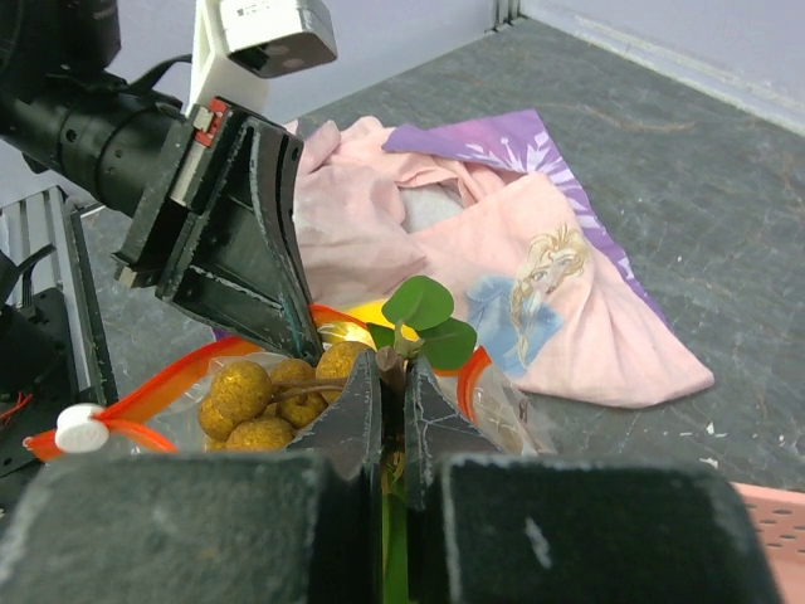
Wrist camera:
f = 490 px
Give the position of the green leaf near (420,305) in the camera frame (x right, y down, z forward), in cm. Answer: (0.6, 0.1, 17.0)
